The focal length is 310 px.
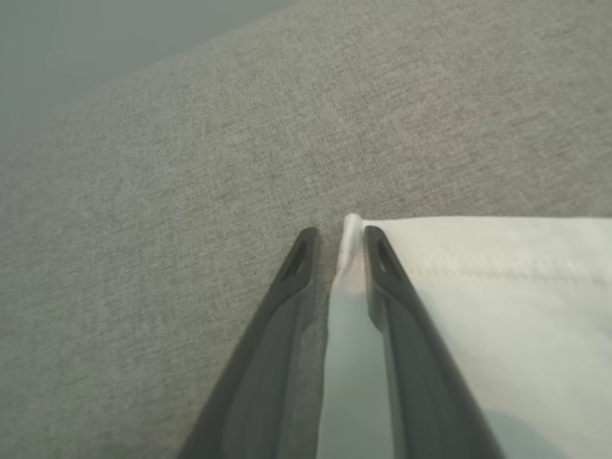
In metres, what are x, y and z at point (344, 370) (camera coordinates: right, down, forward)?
(0.011, 0.039, 0.086)

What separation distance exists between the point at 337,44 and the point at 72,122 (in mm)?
142

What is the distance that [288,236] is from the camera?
0.348 ft

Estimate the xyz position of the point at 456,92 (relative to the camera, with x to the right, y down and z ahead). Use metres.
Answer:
(0.055, -0.050, 0.107)

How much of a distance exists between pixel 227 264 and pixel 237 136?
2.09 inches

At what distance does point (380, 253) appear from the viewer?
85 mm

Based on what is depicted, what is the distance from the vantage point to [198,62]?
0.511 feet

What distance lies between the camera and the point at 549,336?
7.7 centimetres

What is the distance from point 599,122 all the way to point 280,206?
11.0cm

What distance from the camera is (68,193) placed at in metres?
0.143

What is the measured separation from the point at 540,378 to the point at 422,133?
8.1 cm

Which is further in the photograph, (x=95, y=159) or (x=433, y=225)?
(x=95, y=159)

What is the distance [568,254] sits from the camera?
0.260 feet

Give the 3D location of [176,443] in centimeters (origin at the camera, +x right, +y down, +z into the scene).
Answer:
(-3.9, 6.4, 9.6)

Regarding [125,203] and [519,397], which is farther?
[125,203]

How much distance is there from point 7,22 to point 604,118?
512mm

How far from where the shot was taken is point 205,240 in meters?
0.115

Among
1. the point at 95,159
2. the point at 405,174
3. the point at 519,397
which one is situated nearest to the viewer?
the point at 519,397

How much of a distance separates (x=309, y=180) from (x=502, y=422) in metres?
0.090

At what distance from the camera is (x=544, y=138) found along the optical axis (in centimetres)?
9.3

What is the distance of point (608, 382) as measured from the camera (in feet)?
0.230

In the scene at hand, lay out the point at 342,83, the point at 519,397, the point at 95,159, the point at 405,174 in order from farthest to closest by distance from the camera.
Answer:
the point at 95,159, the point at 342,83, the point at 405,174, the point at 519,397

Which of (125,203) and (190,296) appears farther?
(125,203)
